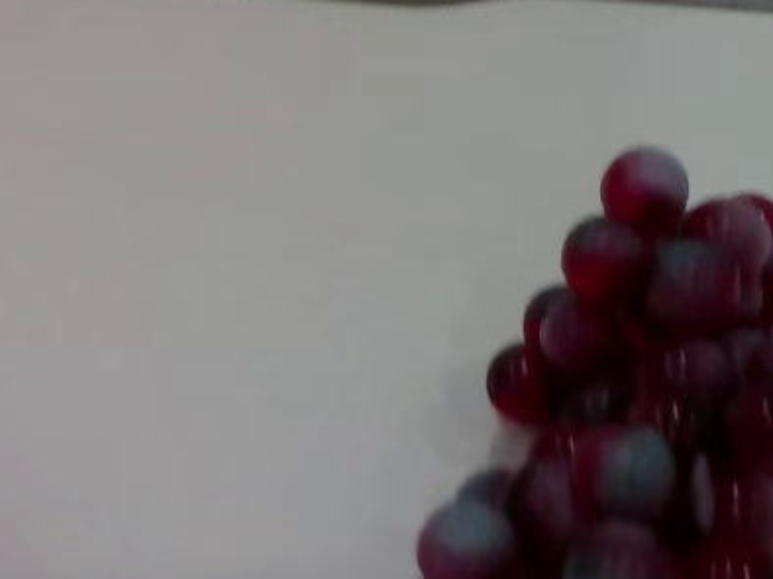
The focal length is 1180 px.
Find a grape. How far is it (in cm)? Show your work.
Location: (644, 183)
Endpoints: (629, 224), (664, 154)
Size in pixels = √((664 − 629)² + (224 − 154)²) = 78 px
Actual size ≈ 1.9 cm
Depth = focal length × actual size / size in pixels = 1180 × 1.9 / 78 = 28.7 cm
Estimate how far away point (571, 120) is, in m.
0.431
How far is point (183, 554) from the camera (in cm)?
26.8
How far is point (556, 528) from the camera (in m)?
0.234
